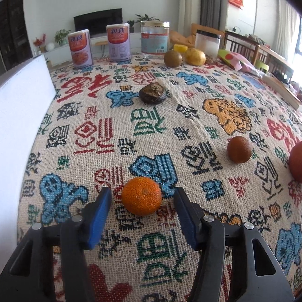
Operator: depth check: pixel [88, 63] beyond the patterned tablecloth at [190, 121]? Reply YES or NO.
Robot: YES
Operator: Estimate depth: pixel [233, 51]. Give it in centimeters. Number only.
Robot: 153.6
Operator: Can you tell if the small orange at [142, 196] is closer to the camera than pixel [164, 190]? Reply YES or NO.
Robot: YES
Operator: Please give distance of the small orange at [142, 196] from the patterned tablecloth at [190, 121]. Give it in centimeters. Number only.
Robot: 12.8
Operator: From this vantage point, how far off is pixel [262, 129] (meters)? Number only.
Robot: 0.196
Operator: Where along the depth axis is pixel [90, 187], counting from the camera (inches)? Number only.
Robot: 5.0
